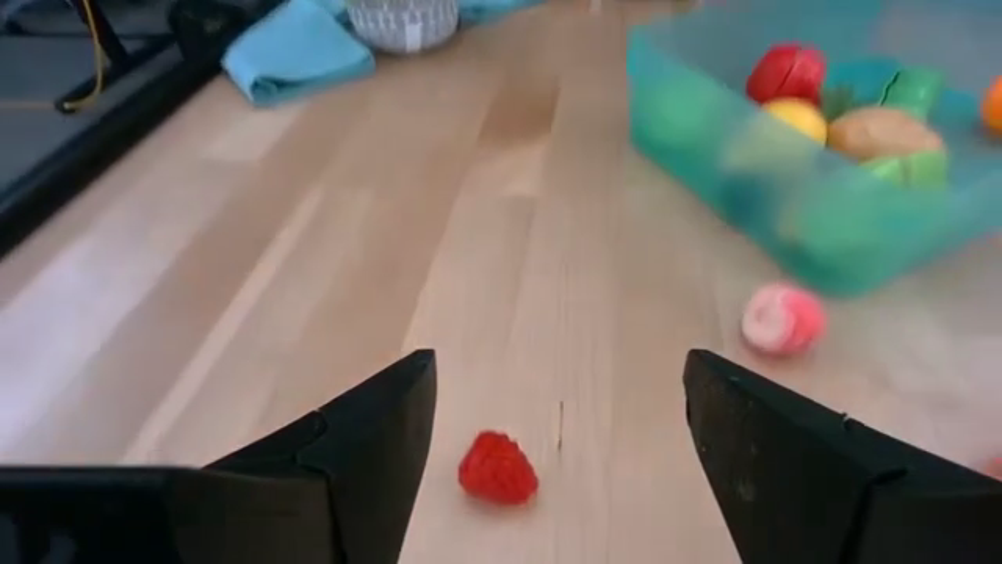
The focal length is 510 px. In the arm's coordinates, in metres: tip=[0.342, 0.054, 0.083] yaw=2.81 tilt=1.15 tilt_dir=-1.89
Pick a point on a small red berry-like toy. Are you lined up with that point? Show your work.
Small red berry-like toy: at (498, 480)
Going straight down, the gripper lands at: (543, 529)
Gap right in the picture ≈ -0.015 m
Gap up in the picture ≈ 0.013 m
Picture right, in the arm's axes = (cos(yaw), sin(yaw)) = (cos(2.81), sin(2.81)) = (-0.946, 0.326)
Picture up, in the arm's axes = (-sin(yaw), cos(yaw)) = (-0.326, -0.946)
Move = gap right × picture right + gap up × picture up = -0.015 × (-0.946, 0.326) + 0.013 × (-0.326, -0.946) = (0.010, -0.017) m
Goal = tip + move = (0.342, 0.054) + (0.010, -0.017) = (0.352, 0.037) m
Distance to move = √(0.010² + (-0.017)²) = 0.01972 m
Lined up (within 0.02 m)? 0.01972 < 0.02, so yes
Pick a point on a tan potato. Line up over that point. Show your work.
Tan potato: at (879, 132)
Going straight down, the gripper lands at: (543, 529)
Gap right in the picture ≈ 0.185 m
Gap up in the picture ≈ 0.183 m
Picture right, in the arm's axes = (cos(yaw), sin(yaw)) = (cos(2.81), sin(2.81)) = (-0.946, 0.326)
Picture up, in the arm's axes = (-sin(yaw), cos(yaw)) = (-0.326, -0.946)
Move = gap right × picture right + gap up × picture up = 0.185 × (-0.946, 0.326) + 0.183 × (-0.326, -0.946) = (-0.235, -0.113) m
Goal = tip + move = (0.342, 0.054) + (-0.235, -0.113) = (0.107, -0.059) m
Distance to move = √((-0.235)² + (-0.113)²) = 0.261 m
Lined up already (within 0.02 m)? 0.261 ≥ 0.02, so no
